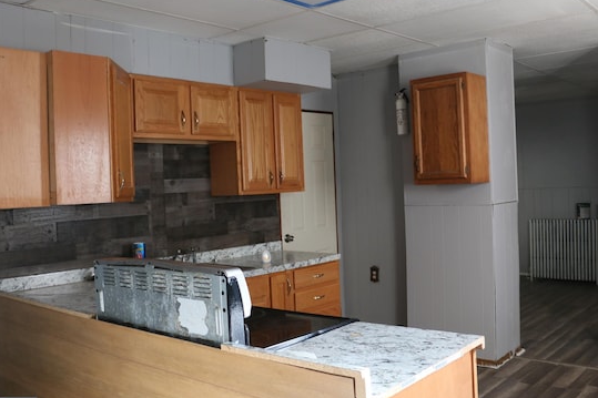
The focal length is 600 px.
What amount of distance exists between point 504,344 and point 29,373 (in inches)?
127

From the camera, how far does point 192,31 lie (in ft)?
12.7

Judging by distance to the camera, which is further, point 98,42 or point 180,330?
point 98,42

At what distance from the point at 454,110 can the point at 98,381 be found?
291 cm

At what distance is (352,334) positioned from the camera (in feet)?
7.04

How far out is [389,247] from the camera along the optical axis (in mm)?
5304

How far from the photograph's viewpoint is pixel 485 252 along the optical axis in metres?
4.38

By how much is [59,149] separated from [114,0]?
0.84 m

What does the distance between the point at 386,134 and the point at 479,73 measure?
43.9 inches

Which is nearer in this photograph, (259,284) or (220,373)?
(220,373)

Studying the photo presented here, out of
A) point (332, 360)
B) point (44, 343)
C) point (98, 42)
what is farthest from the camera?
point (98, 42)

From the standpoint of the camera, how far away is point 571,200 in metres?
7.86

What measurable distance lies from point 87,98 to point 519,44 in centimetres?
317

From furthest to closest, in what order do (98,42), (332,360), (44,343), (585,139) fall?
(585,139) → (98,42) → (44,343) → (332,360)

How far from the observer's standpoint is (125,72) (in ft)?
11.7

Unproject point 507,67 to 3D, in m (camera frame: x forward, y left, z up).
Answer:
(4.62, -1.63, 1.03)

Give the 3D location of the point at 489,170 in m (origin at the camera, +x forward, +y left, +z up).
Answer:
(4.32, -1.39, 0.21)

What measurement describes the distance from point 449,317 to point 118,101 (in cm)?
290

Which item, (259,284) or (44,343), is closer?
(44,343)

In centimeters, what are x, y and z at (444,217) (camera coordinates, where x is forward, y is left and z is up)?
(461, -112, -15)

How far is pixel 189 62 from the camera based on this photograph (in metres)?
3.99

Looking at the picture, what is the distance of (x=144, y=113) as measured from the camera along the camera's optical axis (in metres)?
3.72

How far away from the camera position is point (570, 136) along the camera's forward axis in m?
7.81
